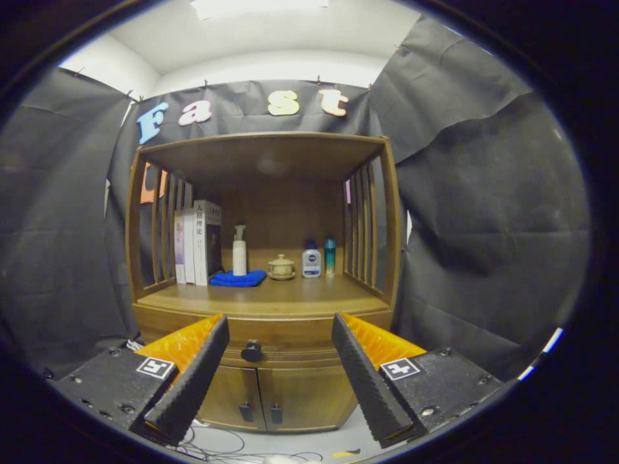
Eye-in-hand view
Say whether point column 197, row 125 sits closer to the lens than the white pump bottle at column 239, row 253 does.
No
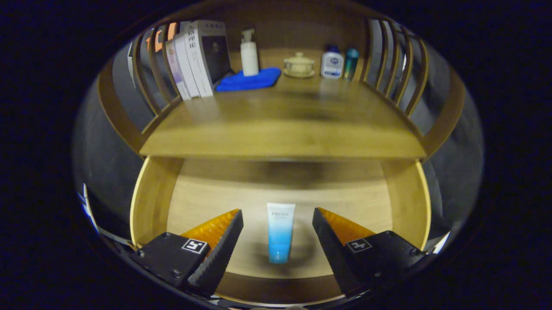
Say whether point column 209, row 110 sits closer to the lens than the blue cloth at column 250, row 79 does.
Yes
